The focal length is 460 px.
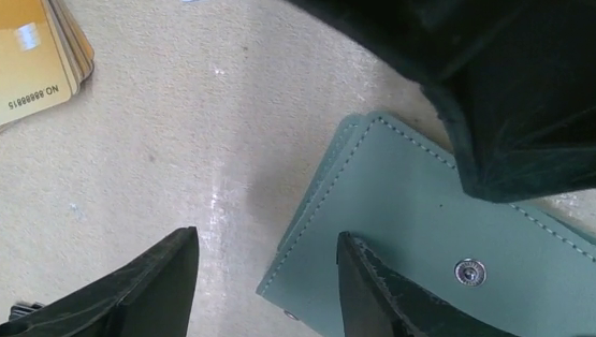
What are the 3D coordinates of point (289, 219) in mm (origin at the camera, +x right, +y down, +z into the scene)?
(-3, 19, 169)

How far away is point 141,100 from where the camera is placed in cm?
17.4

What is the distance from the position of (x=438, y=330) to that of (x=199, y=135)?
0.120 meters

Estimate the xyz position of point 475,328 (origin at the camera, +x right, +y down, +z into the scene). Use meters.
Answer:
(0.029, 0.026, 0.076)

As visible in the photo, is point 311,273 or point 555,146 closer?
point 555,146

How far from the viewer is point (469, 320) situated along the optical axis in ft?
0.266

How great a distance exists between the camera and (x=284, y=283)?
6.66 inches

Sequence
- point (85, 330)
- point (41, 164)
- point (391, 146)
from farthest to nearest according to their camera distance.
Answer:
point (41, 164) → point (391, 146) → point (85, 330)

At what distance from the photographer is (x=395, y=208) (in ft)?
0.503

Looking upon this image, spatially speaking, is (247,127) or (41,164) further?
(41,164)

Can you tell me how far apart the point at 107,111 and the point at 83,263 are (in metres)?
0.068

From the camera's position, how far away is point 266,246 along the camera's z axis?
17.3cm

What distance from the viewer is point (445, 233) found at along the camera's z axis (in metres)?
0.151

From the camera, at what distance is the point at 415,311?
0.272 feet

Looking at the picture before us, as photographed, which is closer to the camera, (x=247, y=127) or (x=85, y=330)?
(x=85, y=330)

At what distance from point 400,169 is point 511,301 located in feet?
0.184

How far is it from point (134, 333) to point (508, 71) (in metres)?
0.079

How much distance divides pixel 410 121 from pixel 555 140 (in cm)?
7.6

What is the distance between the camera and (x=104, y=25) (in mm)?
171

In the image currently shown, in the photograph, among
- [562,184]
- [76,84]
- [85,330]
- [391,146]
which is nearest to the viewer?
[85,330]

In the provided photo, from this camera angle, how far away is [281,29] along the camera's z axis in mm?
156

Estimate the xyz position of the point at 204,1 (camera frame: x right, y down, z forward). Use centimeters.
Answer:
(-3.3, -5.9, 16.1)
